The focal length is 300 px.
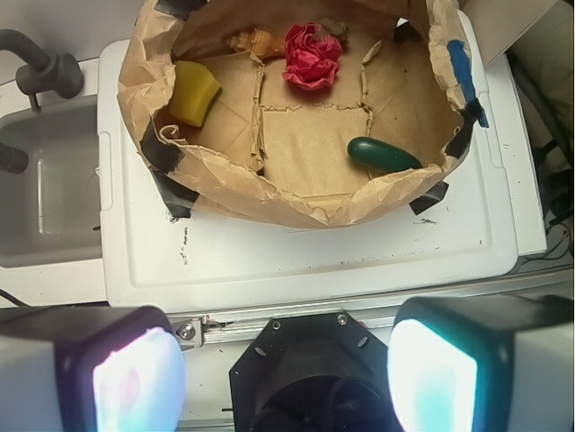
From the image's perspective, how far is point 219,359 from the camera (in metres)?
0.283

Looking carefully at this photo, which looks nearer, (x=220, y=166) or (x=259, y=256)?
(x=220, y=166)

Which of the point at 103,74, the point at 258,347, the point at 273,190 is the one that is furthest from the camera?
the point at 103,74

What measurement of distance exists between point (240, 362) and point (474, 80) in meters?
0.364

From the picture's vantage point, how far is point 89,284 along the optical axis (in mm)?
317

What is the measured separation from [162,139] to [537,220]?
35.1 centimetres

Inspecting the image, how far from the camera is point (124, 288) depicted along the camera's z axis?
0.287 meters

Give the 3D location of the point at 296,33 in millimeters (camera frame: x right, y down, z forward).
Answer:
(21, -169, 262)

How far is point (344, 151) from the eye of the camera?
0.285 m

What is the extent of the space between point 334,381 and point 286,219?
0.383 feet

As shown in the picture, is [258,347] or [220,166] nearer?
[220,166]

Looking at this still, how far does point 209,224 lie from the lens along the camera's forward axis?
290 mm

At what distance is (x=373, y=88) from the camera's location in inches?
11.29

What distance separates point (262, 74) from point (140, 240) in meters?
0.205

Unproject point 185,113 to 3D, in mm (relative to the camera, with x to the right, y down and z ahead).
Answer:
(-82, -99, 273)

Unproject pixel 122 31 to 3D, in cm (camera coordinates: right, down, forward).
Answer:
(-16.3, -20.5, 30.3)

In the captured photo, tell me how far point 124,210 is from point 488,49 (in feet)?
1.341

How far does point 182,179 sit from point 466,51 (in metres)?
0.202

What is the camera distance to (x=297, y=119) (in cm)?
29.0

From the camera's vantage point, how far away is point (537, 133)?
0.325 meters

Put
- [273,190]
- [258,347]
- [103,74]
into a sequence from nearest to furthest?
[273,190] < [258,347] < [103,74]

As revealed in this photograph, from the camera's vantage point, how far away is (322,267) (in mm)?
282

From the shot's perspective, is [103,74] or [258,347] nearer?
[258,347]
